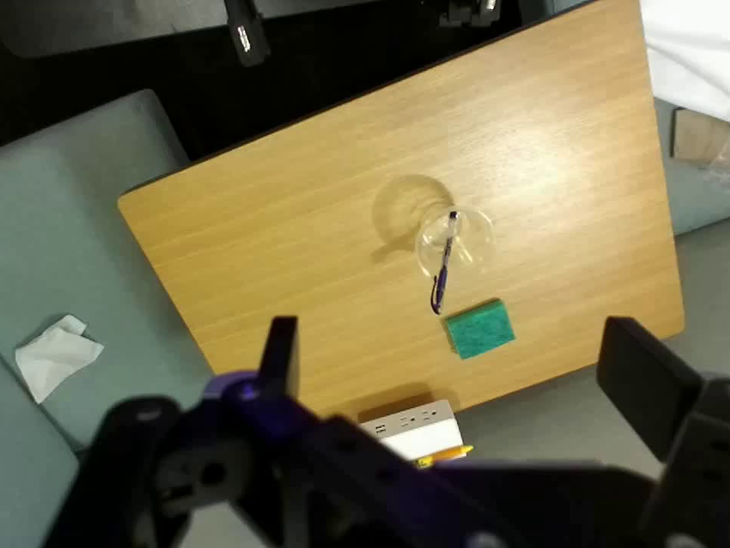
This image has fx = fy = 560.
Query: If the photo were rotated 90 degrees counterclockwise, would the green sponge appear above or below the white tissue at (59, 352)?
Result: above
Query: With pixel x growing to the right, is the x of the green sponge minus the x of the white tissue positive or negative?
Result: positive
